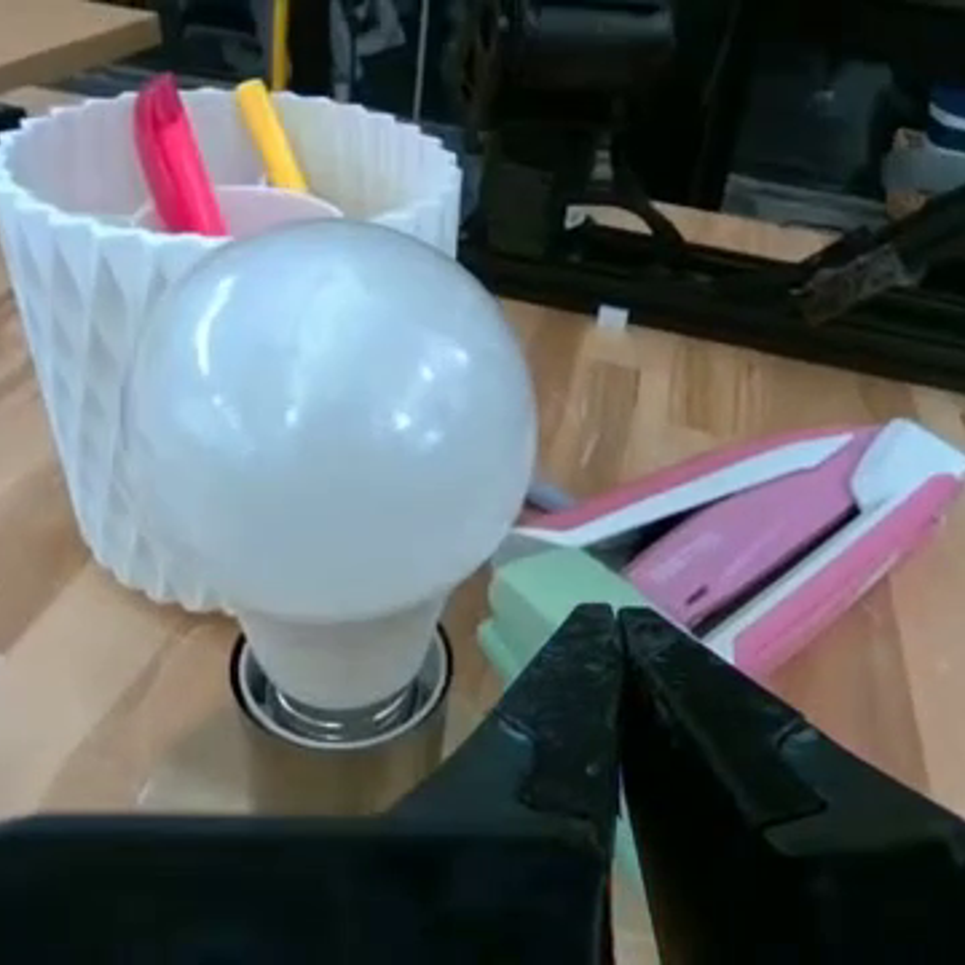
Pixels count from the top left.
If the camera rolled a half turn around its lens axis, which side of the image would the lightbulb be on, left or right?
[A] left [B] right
[B] right
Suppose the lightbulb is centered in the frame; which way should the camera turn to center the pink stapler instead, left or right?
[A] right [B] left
[A] right
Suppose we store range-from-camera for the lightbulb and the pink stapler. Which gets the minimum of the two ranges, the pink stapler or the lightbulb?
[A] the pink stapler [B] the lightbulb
[B] the lightbulb
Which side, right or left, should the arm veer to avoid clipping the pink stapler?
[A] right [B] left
[B] left
